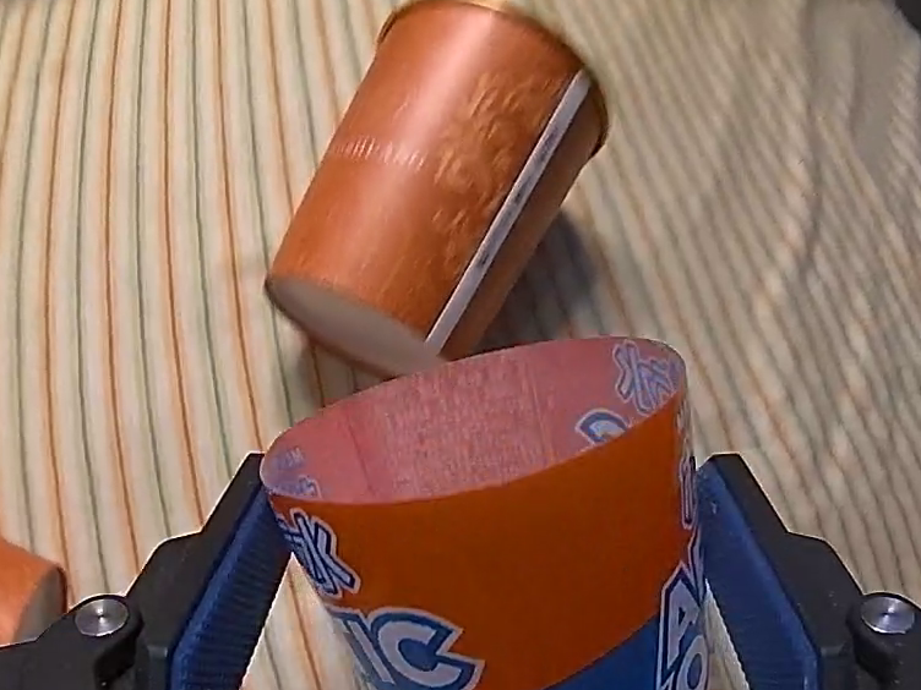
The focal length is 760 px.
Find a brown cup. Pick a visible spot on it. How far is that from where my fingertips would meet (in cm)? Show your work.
Where the fingertips would meet: at (495, 468), depth: about 13.1 cm
Brown cup: at (472, 122), depth: about 17.1 cm
Ahead = object depth - fingertip depth = 17.1 - 13.1 = 4.0 cm
Right of the fingertips: about -0.5 cm
Down from the fingertips: about -6.9 cm
Straight-line distance = sqrt(ahead^2 + right^2 + down^2) = sqrt(4.0^2 + (-0.5)^2 + (-6.9)^2) = 8.0 cm
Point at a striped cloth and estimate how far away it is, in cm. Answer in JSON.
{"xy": [70, 355], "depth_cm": 17.8}
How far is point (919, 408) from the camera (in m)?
0.235
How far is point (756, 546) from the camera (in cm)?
9.1
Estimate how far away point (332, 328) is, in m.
0.178
